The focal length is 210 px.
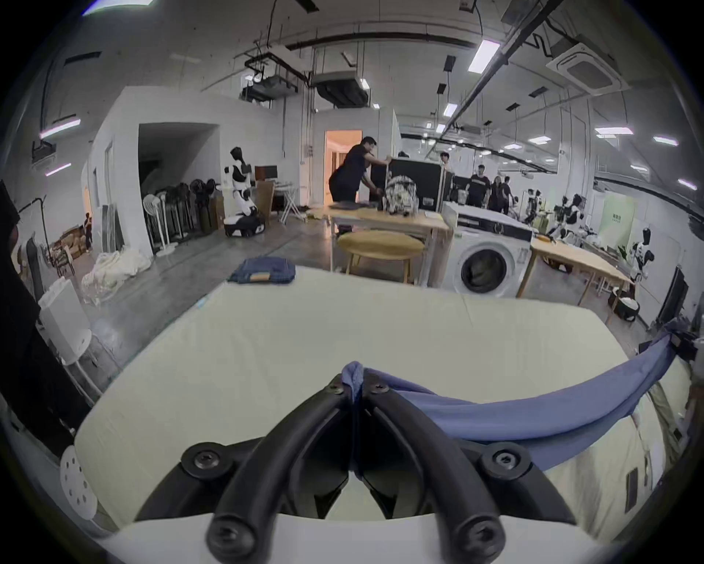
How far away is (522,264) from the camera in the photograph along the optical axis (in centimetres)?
114.6

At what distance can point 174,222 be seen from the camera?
10.702 ft

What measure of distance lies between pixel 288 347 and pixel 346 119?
260.14 inches

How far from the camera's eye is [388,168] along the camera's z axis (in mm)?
2686

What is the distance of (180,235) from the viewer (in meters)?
3.233

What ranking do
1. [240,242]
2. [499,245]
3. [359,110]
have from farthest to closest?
1. [359,110]
2. [240,242]
3. [499,245]

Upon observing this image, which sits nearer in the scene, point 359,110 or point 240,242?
point 240,242

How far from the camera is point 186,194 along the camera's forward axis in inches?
125.17

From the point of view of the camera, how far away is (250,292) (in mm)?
734

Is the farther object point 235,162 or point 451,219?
point 235,162

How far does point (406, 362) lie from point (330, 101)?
625.2 cm

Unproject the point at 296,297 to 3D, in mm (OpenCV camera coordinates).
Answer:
(-201, 54, 733)

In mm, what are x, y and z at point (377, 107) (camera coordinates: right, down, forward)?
(706, -5002, 4569)

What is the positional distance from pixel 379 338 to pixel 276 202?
5065 millimetres

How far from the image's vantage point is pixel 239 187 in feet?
9.684

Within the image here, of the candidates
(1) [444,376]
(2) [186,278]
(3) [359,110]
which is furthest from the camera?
(3) [359,110]

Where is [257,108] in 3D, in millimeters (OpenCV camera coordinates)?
(-2475, -4566, 3844)

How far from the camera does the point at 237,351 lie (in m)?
0.484

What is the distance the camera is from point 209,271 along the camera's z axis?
2.192 meters

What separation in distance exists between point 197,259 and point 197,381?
2896 millimetres

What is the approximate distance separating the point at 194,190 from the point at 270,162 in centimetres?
239.2

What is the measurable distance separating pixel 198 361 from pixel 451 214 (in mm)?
1519
